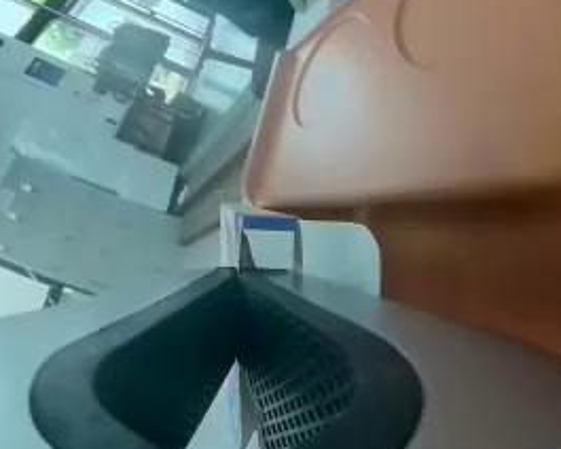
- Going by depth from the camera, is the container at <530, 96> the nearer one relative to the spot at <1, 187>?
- yes
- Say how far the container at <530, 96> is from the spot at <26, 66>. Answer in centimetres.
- Looks like 428 centimetres.
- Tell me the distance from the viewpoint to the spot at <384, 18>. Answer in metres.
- Roughly 0.15 metres from the viewpoint.
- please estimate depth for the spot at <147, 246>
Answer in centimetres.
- Approximately 292 centimetres.
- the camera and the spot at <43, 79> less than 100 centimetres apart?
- no
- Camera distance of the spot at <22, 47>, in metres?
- Maybe 2.69 metres.
